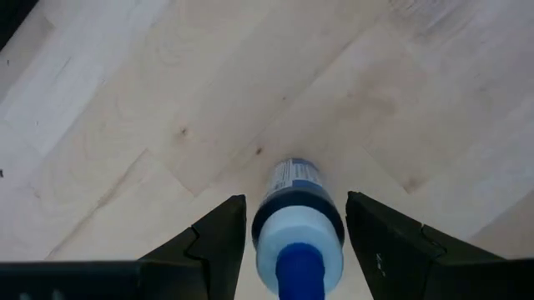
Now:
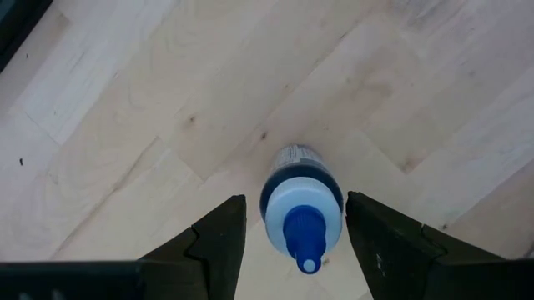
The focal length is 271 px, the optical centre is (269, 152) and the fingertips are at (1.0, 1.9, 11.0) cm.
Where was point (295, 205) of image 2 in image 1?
[291, 243]
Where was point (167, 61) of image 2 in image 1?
[157, 69]
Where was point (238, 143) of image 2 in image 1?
[232, 157]
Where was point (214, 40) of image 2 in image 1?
[207, 47]
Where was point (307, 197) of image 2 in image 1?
[304, 232]
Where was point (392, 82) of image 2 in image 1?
[396, 97]
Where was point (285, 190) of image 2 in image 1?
[280, 222]
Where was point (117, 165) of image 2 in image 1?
[103, 179]
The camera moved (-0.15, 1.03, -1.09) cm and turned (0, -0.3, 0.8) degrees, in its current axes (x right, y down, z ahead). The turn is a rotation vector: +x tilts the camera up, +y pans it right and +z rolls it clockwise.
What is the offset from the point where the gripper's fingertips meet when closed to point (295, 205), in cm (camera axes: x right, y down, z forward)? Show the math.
Same point in image 1: (291, 243)
Lens distortion: small
With the camera's turn undone = (291, 243) rotated by (0, 0.3, -0.8) degrees = (294, 243)
Disparity in y = 243 - 205 = 38 px
Pixels from centre = 243 - 152 = 91 px
Depth = (focal length * move down - pixels from centre * move ahead) / disparity = (271 * 1.03 - 91 * (-1.09)) / 38 = (279.13 - (-99.19)) / 38 = 378.32 / 38 = 10.0 cm
Right of the camera = (x - centre x) * depth / focal length = (295 - 269) * 10.0 / 271 = 1.0 cm
Down from the camera = (y - centre y) * depth / focal length = (205 - 152) * 10.0 / 271 = 2.0 cm
Offset = (right, down, depth) - fingertips = (1.0, 2.0, 10.0) - (1.0, 1.9, 11.0) = (0.0, 0.1, -1.0) cm
If I closed now, would that point be between the fingertips? yes
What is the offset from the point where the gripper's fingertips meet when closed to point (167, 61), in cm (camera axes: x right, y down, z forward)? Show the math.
Same point in image 1: (157, 69)
Lens distortion: small
With the camera's turn undone = (157, 69) rotated by (0, 0.3, -0.8) degrees = (158, 71)
Disparity in y = 71 - 61 = 10 px
Pixels from centre = 71 - 152 = -81 px
Depth = (focal length * move down - pixels from centre * move ahead) / disparity = (271 * 1.03 - (-81) * (-1.09)) / 10 = (279.13 - 88.29) / 10 = 190.84 / 10 = 19.1 cm
Right of the camera = (x - centre x) * depth / focal length = (167 - 269) * 19.1 / 271 = -7.2 cm
Down from the camera = (y - centre y) * depth / focal length = (61 - 152) * 19.1 / 271 = -6.4 cm
Offset = (right, down, depth) - fingertips = (-7.2, -6.4, 19.1) - (1.0, 1.9, 11.0) = (-8.2, -8.3, 8.1) cm
If I closed now, would that point be between the fingertips? no
